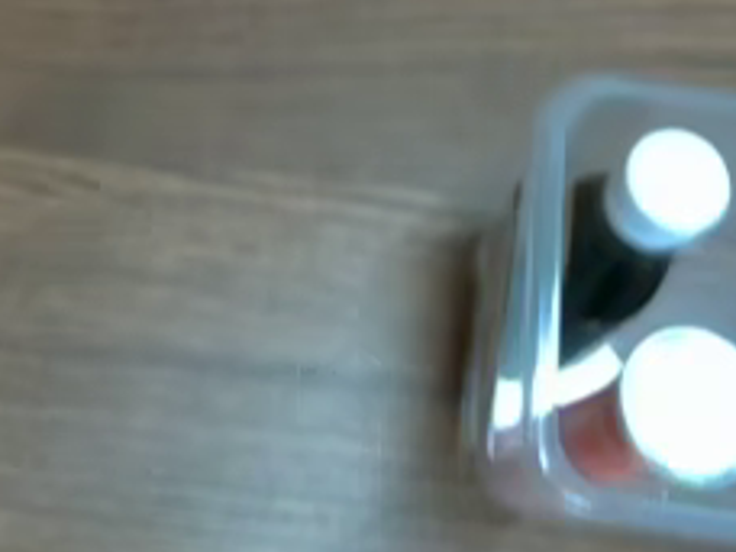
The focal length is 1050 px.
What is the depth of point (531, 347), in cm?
29.6
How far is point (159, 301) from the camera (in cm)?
38.9
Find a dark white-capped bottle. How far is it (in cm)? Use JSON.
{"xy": [653, 204], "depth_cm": 28.8}
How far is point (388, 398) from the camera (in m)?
0.384
